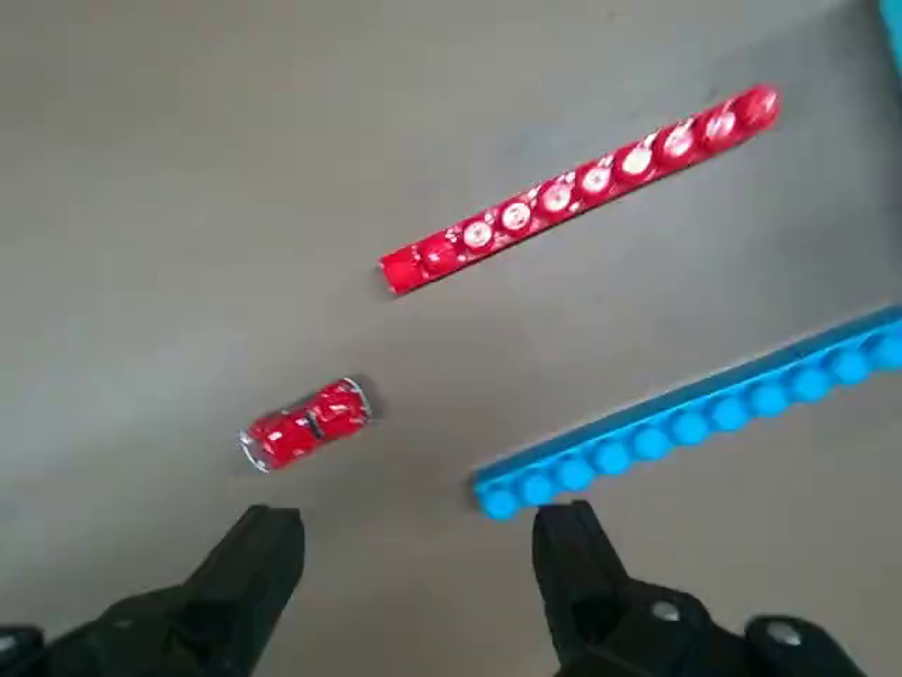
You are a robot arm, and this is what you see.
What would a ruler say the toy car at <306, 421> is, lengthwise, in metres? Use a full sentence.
The physical length of the toy car at <306, 421> comes to roughly 0.116 metres.
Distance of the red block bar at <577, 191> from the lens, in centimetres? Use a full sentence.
Measured from the camera, the red block bar at <577, 191> is 40.0 centimetres away.
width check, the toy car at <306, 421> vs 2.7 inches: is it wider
Nope.
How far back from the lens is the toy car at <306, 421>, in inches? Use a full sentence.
The camera is separated from the toy car at <306, 421> by 17.5 inches.
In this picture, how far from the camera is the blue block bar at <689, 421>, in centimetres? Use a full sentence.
In this image, the depth of the blue block bar at <689, 421> is roughly 41.6 centimetres.
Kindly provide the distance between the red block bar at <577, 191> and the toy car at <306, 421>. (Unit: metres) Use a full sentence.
The distance from the red block bar at <577, 191> to the toy car at <306, 421> is 0.277 metres.
